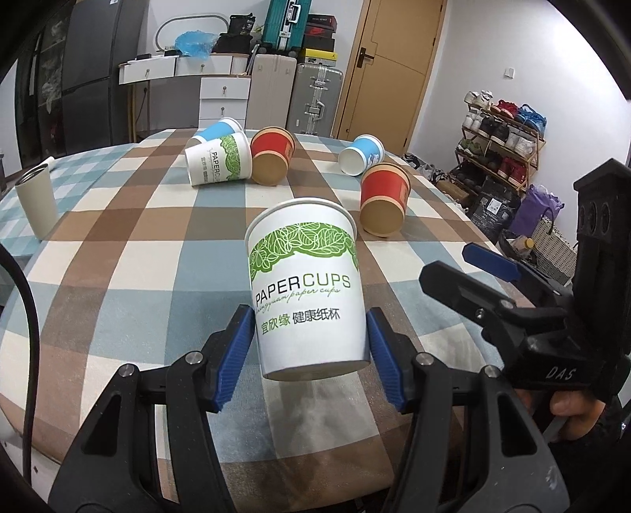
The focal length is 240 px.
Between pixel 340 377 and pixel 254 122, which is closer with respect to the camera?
pixel 340 377

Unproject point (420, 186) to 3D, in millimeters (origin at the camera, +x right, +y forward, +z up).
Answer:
(251, 495, 139)

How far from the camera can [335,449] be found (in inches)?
4.24

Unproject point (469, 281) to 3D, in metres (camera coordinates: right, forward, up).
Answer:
(0.077, 0.099, -0.017)

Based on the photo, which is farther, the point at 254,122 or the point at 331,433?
the point at 254,122

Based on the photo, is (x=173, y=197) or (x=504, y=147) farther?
(x=504, y=147)

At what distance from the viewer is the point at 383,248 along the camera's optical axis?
27.6 centimetres

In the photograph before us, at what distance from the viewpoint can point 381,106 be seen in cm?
211.1

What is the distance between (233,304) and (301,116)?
1.73 meters

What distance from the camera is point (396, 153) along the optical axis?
2.51 m

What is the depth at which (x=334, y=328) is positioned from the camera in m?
0.10

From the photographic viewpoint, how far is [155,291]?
0.17m

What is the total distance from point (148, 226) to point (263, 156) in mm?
174

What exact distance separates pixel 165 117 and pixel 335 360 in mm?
2303

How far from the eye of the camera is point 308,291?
0.10 meters

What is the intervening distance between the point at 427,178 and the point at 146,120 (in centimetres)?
257.2

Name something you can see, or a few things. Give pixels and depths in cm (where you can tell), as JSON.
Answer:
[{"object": "shoe rack", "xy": [501, 146], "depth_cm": 115.4}, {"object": "blue cup", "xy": [361, 154], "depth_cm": 40.1}, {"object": "grey tumbler", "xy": [36, 201]}, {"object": "red cup", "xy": [272, 156], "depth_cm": 30.8}, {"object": "wooden door", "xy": [389, 67], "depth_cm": 182.9}, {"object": "white paper cup", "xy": [306, 288], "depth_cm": 10.5}]

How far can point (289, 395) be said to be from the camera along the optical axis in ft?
0.44
